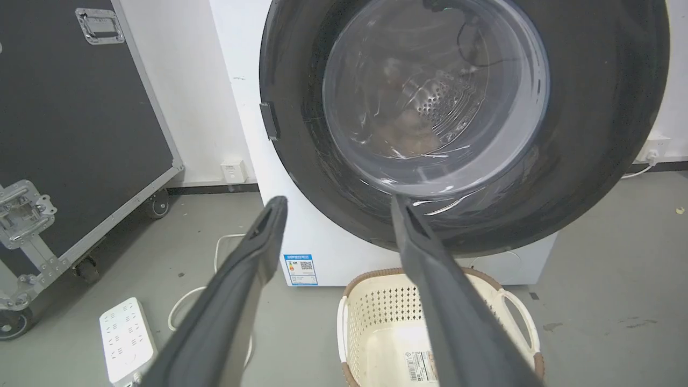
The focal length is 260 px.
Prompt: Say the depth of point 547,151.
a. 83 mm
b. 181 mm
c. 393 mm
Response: c

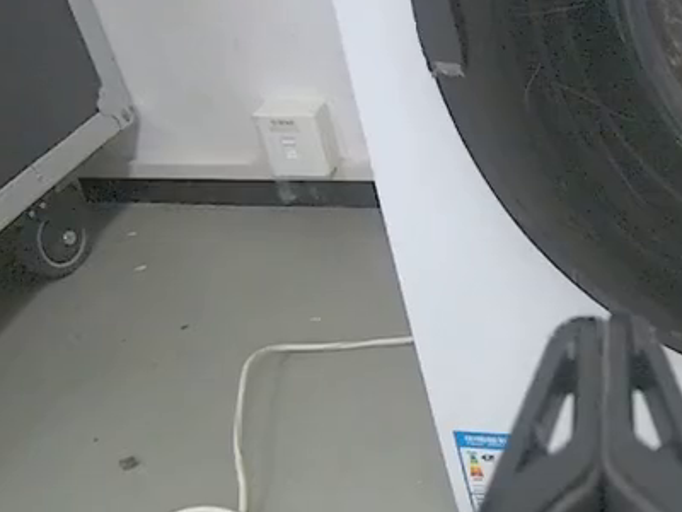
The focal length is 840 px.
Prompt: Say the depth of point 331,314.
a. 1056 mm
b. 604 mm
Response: a

